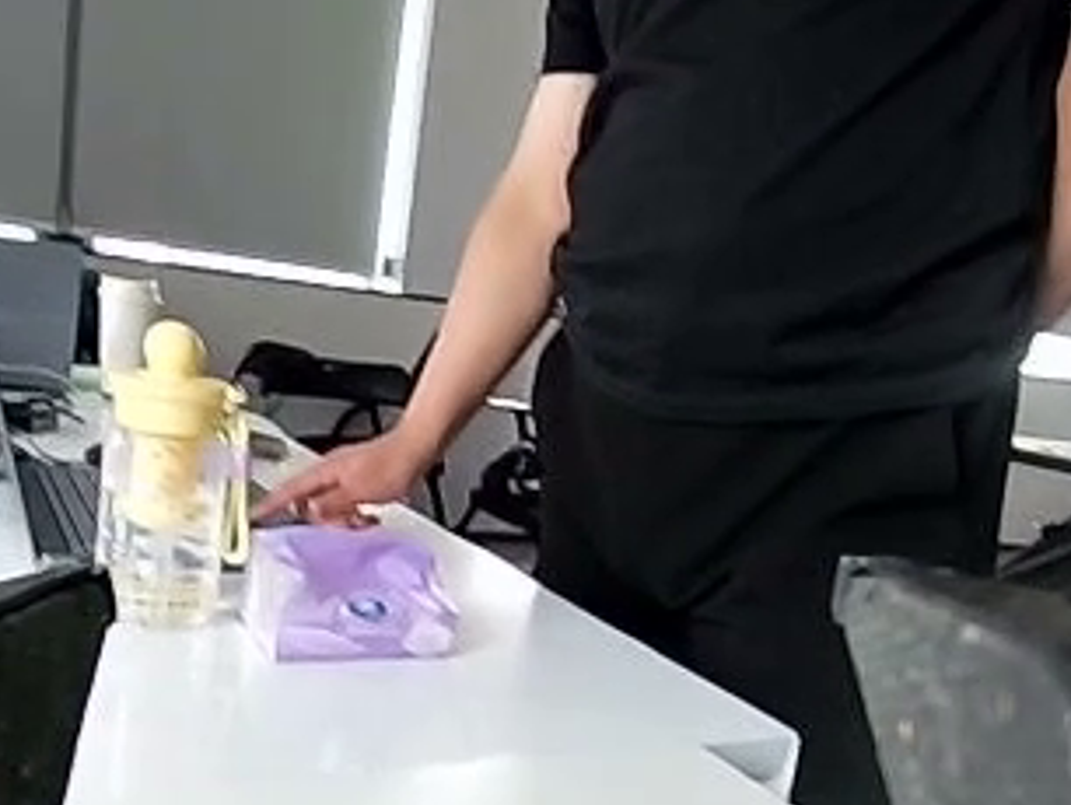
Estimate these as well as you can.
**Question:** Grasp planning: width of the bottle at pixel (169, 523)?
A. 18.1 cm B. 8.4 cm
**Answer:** B. 8.4 cm

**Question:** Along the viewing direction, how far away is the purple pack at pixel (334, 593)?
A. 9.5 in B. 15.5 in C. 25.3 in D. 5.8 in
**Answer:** C. 25.3 in

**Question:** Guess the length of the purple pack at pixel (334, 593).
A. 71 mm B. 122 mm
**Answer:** B. 122 mm

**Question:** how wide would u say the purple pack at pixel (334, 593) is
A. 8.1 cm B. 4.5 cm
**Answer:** A. 8.1 cm

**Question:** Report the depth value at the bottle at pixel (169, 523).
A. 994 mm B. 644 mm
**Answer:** B. 644 mm

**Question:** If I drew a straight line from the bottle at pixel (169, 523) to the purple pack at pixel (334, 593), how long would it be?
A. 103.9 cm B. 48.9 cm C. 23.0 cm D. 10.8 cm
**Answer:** D. 10.8 cm

